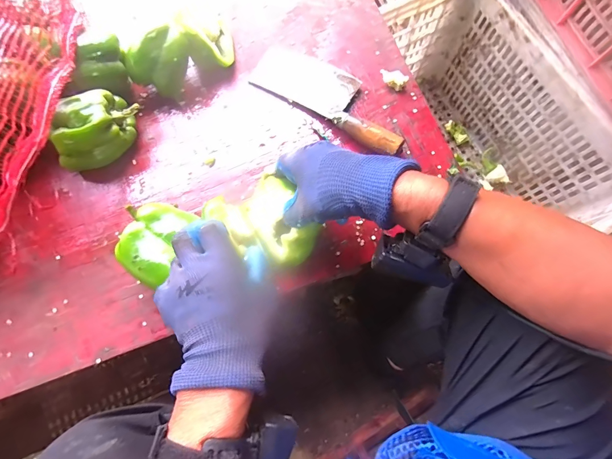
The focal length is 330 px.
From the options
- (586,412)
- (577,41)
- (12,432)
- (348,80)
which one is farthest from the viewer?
(12,432)

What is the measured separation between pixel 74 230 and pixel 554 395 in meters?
0.57

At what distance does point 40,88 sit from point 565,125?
0.80 meters

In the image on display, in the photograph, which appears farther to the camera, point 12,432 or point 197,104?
point 12,432

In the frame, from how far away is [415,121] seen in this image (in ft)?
1.55

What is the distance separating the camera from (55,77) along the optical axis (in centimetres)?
39.6

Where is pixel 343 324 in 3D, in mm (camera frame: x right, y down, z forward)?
(84, 215, 744)

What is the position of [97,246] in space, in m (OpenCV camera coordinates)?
(-0.276, 0.022, 0.437)

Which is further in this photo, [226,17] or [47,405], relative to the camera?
[47,405]

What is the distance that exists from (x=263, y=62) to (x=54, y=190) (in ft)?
1.15

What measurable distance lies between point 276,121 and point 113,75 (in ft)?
0.73

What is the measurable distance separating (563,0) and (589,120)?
0.21m

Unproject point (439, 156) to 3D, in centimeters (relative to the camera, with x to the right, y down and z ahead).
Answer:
(18.6, -10.2, 45.9)

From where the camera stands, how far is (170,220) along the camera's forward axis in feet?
1.24

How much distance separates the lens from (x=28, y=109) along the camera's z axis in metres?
0.36

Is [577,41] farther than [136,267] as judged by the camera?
Yes

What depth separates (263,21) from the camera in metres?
0.52

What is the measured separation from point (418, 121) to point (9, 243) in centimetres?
57.7

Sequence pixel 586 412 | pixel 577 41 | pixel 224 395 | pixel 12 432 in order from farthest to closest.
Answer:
pixel 12 432, pixel 577 41, pixel 586 412, pixel 224 395

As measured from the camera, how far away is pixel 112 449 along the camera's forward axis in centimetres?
27.3

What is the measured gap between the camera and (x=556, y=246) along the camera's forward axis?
24.0 centimetres

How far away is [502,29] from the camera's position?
0.62 meters

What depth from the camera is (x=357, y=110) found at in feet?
1.56
